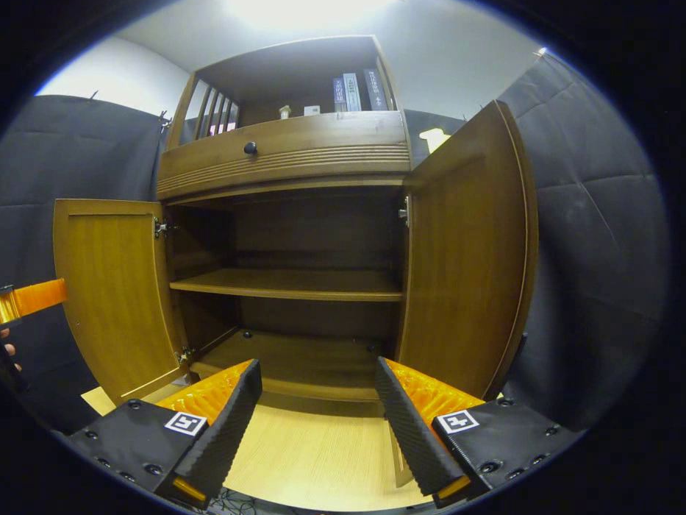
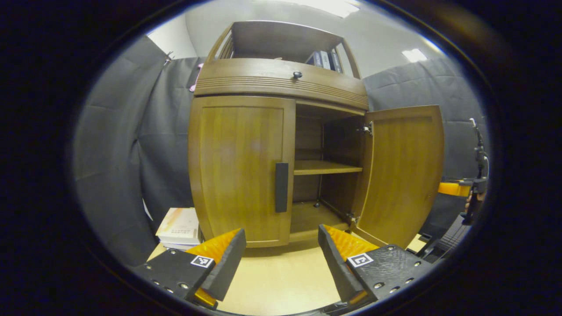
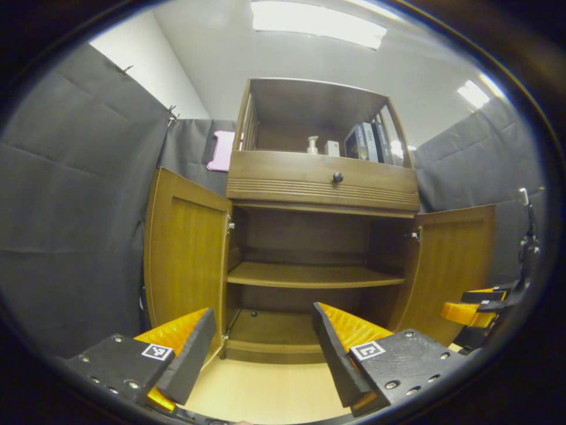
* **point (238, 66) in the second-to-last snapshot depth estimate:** 0.32 m.
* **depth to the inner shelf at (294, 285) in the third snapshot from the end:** 0.49 m.
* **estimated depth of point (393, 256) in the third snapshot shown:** 0.59 m.
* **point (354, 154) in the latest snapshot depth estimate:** 0.72 m.
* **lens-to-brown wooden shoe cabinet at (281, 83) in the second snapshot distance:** 0.35 m.
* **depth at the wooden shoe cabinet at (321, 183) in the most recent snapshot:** 0.50 m.
